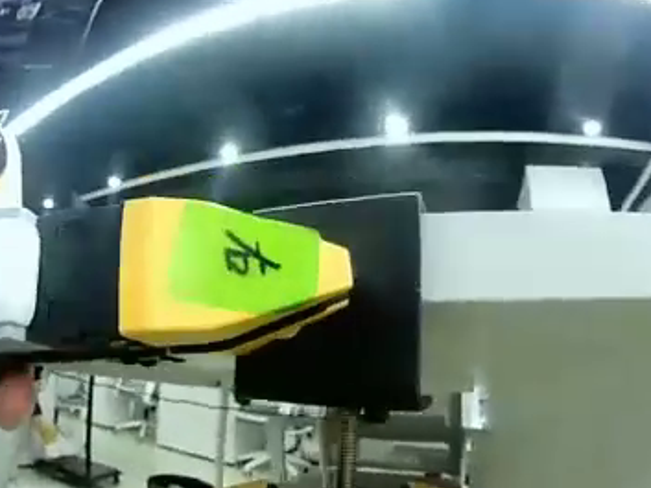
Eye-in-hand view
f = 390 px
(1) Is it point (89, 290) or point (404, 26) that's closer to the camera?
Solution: Point (89, 290) is closest.
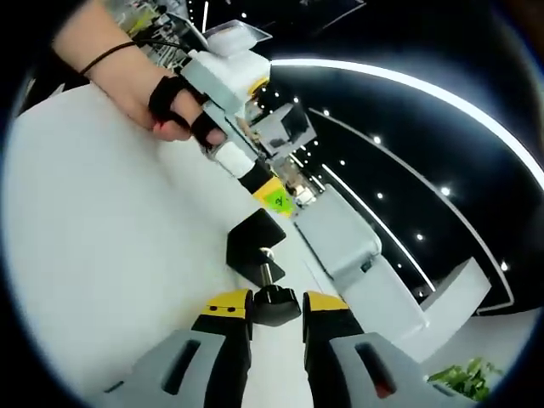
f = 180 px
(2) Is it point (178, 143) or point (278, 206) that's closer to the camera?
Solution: Point (278, 206) is closest.
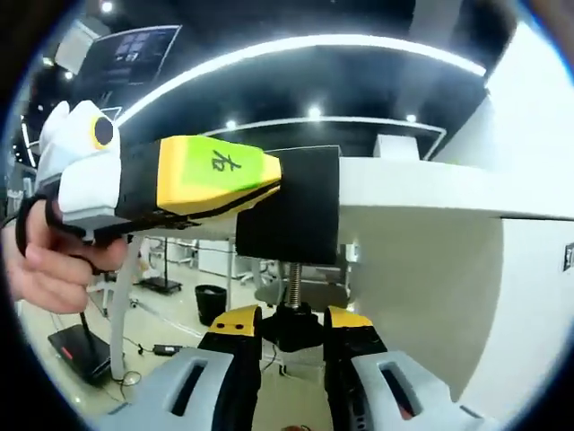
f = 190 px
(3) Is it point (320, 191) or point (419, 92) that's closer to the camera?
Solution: Point (320, 191) is closest.
